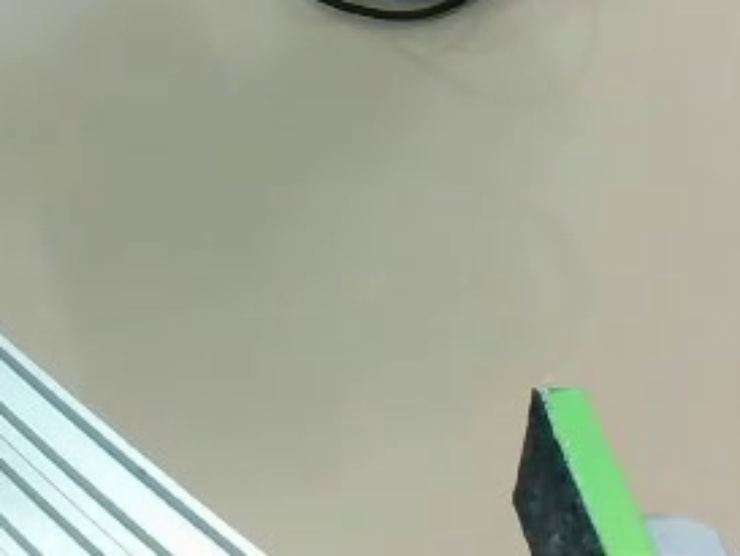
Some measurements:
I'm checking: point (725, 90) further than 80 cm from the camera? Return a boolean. False
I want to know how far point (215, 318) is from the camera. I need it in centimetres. 46.0 cm
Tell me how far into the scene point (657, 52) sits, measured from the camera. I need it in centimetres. 43.3 cm
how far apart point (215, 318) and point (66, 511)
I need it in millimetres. 244 mm
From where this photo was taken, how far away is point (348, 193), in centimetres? 45.7 cm
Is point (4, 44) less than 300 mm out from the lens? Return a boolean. False
